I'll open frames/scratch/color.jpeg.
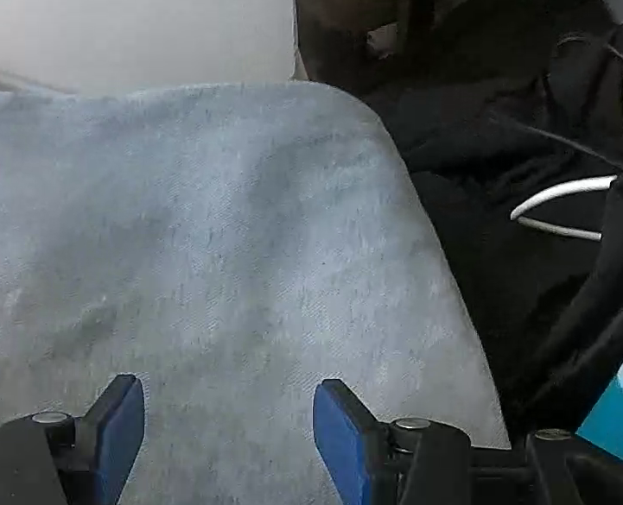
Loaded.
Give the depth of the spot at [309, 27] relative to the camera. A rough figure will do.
~565 millimetres.
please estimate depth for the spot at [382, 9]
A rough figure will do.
~554 millimetres.
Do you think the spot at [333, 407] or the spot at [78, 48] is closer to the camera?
The spot at [333, 407].
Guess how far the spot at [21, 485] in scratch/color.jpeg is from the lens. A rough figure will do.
~70 millimetres.
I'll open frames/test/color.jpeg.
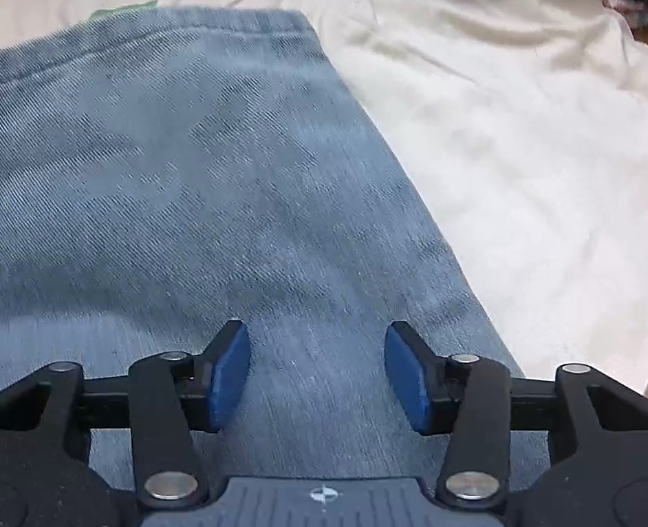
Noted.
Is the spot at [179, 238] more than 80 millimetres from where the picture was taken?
Yep.
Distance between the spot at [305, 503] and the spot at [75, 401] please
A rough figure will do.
~43 millimetres.
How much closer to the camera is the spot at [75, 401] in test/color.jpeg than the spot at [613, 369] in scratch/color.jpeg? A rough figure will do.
151 millimetres.
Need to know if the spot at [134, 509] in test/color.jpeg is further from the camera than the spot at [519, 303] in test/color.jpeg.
Nope.
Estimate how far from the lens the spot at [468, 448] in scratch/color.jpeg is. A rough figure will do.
~88 millimetres.
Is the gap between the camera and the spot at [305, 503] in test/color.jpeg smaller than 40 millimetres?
Nope.
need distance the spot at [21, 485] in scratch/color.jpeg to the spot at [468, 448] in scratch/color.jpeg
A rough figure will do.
~61 millimetres.
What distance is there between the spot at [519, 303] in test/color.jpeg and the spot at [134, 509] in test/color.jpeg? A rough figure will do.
~149 millimetres.
